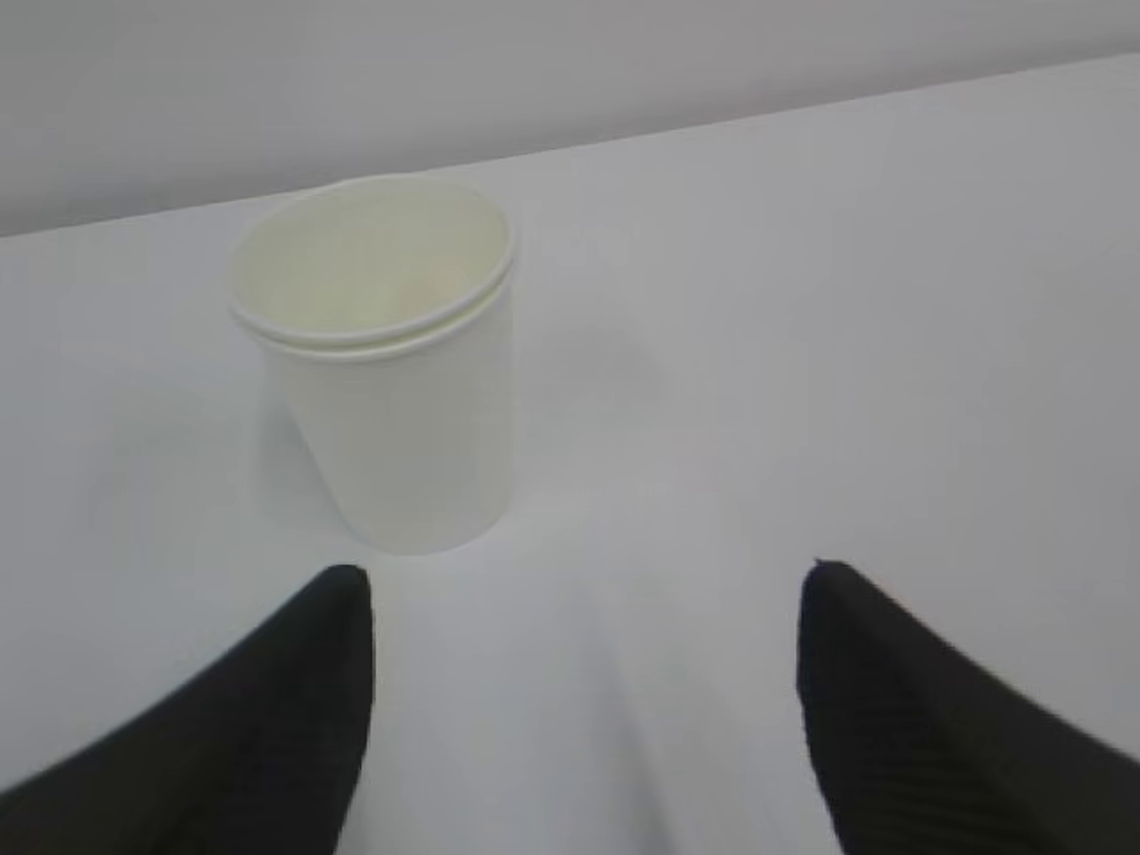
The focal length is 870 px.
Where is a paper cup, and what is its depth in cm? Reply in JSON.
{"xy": [369, 289], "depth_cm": 24.6}
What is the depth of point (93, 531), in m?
0.262
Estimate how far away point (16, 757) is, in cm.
20.8
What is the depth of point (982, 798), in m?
0.070
